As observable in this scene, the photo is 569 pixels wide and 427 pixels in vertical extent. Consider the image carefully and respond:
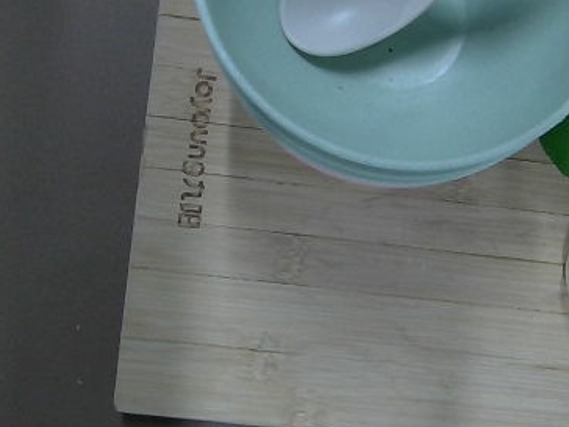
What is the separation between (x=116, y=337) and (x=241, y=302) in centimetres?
6.3

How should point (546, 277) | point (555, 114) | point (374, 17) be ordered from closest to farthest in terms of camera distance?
point (555, 114) → point (374, 17) → point (546, 277)

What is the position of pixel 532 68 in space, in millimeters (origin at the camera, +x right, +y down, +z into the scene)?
(84, -50, 239)

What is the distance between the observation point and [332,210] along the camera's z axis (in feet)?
1.06

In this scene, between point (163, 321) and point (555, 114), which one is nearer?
point (555, 114)

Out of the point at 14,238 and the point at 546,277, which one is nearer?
the point at 546,277

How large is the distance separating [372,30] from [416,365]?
15.5 cm

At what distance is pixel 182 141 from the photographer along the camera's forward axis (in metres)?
0.33

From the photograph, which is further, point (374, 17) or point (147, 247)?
point (147, 247)

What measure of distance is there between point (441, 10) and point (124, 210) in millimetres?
171

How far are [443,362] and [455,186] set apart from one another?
0.08 metres

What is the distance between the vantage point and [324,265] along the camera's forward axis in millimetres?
325

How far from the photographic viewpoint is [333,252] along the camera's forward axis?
0.32m

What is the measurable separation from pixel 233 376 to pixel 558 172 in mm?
173

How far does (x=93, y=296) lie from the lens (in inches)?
13.62

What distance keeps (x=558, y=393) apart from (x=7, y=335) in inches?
10.02

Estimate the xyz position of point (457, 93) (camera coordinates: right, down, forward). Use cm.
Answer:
(6.2, -4.3, 25.5)

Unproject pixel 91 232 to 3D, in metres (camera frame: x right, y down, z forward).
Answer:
(-0.088, 0.009, 0.345)

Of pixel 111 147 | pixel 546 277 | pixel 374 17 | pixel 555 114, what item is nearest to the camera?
pixel 555 114

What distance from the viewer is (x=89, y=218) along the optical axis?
345 millimetres

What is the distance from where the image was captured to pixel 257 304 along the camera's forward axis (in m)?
0.33

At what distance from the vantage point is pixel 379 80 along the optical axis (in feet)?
0.87

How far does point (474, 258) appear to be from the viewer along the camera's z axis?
12.66 inches
